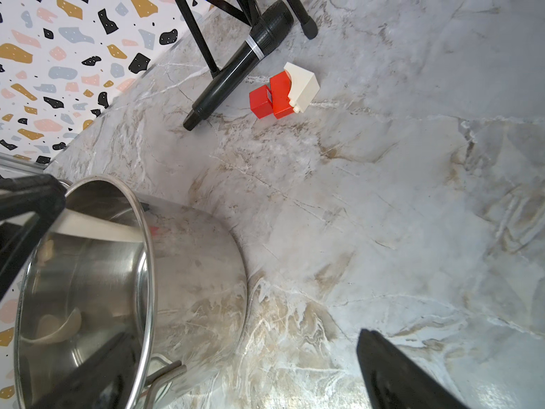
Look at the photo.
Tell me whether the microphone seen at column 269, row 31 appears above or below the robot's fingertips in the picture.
above
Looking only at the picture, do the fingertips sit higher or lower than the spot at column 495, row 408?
higher
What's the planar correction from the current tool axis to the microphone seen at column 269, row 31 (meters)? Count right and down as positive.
(0.026, -0.151)
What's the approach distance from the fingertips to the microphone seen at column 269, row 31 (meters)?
0.353
